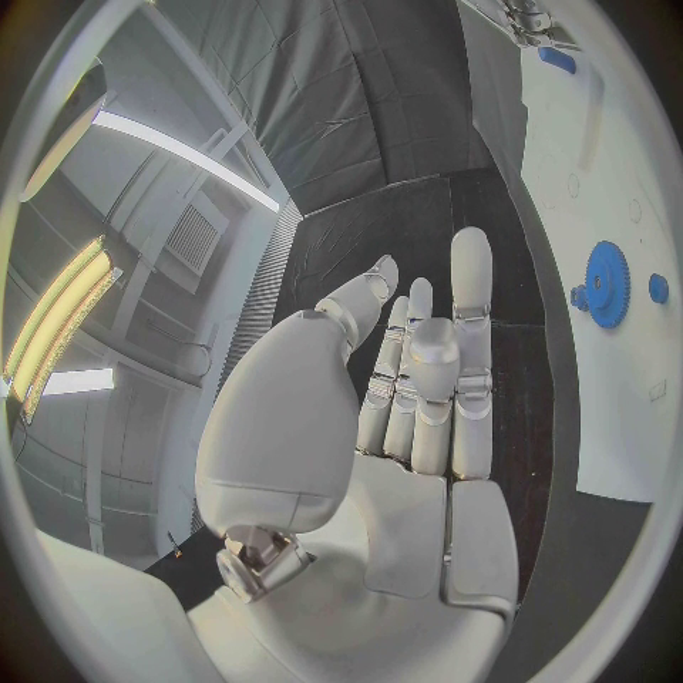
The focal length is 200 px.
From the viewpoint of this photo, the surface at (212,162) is 101.9 centimeters away.
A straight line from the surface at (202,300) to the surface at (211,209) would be 80.4 centimeters long.
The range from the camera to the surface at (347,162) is 106.5 centimeters.
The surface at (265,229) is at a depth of 189.9 centimeters.
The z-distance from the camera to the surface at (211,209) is 159.0 centimeters.
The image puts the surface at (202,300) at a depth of 159.7 centimeters.
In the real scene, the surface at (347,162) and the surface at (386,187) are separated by 28.8 centimeters, point to point.
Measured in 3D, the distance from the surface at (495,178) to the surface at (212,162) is 190.7 centimeters.
